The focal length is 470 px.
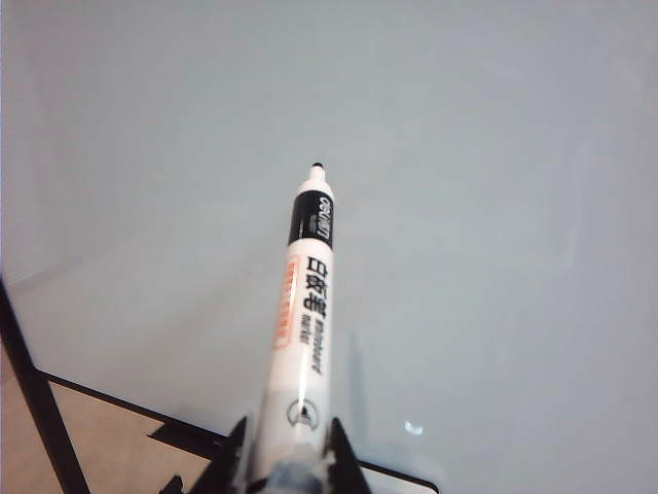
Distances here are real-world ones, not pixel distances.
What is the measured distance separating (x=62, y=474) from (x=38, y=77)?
79.4 cm

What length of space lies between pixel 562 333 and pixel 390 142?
23.2cm

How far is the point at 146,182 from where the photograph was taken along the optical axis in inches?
22.16

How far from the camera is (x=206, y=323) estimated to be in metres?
0.61

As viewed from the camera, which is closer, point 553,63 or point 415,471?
point 553,63

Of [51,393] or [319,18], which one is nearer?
[319,18]

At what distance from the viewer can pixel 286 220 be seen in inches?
19.71

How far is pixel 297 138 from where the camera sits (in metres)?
0.46

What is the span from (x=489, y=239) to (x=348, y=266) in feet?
0.48

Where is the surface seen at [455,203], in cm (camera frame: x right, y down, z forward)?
(10.8, -3.8, 41.7)

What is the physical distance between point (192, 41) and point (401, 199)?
0.848ft

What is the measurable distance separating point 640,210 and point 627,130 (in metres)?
0.06

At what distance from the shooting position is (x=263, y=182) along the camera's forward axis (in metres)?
0.49

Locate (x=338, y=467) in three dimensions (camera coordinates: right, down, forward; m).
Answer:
(0.001, 0.042, 0.089)

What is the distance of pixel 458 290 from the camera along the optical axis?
1.470 feet

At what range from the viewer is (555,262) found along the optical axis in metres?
0.40

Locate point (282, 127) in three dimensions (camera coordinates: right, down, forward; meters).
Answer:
(-0.052, -0.116, 0.460)

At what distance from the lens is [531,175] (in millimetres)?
383

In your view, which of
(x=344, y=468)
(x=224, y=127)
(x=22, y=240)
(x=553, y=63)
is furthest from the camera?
(x=22, y=240)

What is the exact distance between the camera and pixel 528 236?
15.83 inches

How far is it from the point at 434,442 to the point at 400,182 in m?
0.30

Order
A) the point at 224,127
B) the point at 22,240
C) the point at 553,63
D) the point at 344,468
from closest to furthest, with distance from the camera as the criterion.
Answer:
the point at 344,468 → the point at 553,63 → the point at 224,127 → the point at 22,240

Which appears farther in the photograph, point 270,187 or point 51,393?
point 51,393
